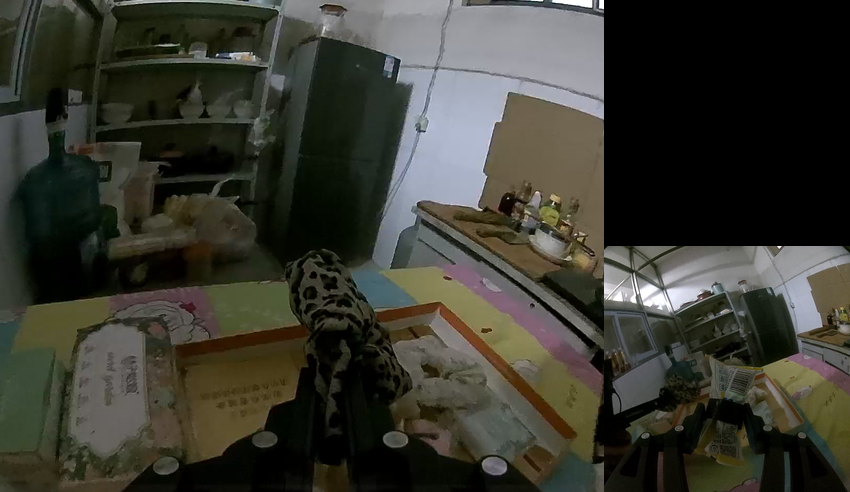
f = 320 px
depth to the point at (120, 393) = 16 cm
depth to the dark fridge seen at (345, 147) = 186 cm
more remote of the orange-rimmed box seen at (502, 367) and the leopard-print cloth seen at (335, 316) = The orange-rimmed box
